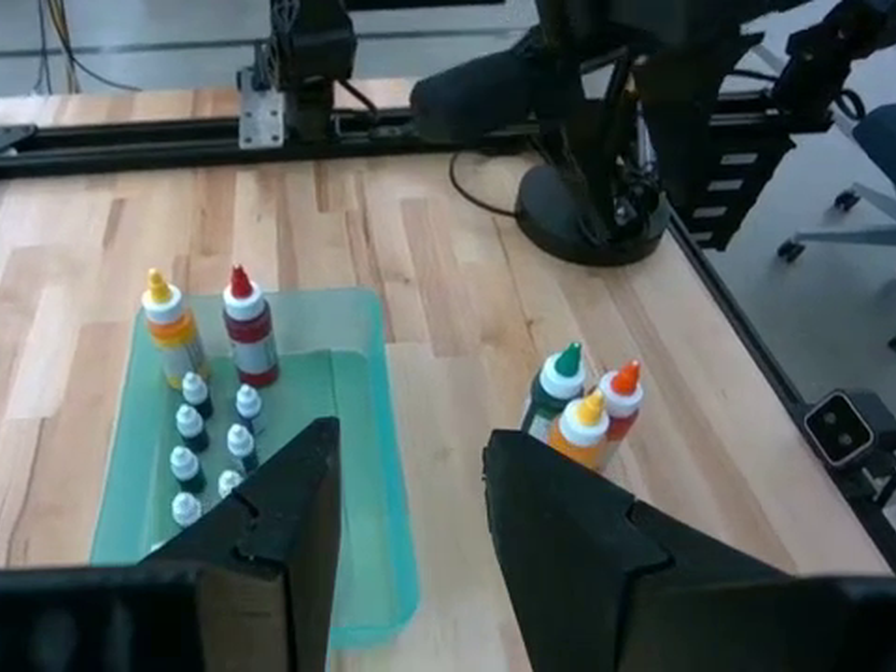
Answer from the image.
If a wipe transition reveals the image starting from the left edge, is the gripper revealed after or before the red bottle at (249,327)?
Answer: After.
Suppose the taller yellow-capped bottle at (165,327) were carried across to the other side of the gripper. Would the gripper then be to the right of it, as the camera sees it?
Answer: No.
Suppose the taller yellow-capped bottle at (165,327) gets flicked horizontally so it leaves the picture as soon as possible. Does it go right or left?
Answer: Left.
